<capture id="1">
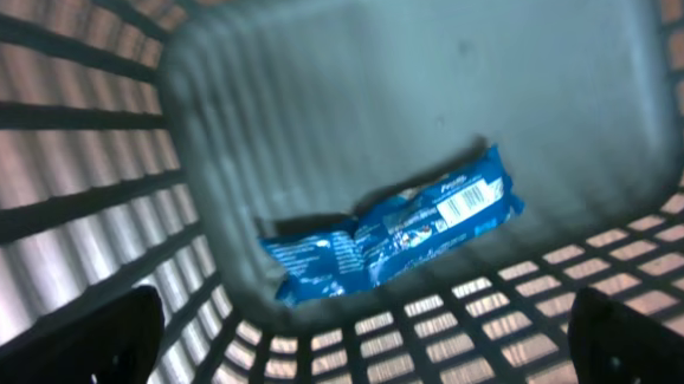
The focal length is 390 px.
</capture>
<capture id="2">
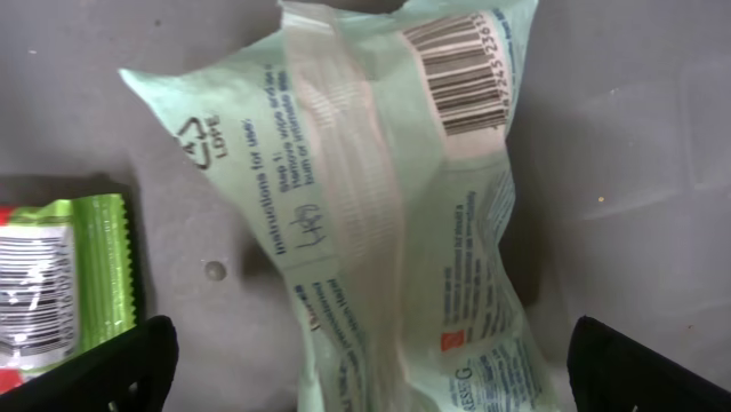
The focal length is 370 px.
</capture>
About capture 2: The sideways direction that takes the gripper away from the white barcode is right.
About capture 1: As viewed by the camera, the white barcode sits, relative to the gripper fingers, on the right.
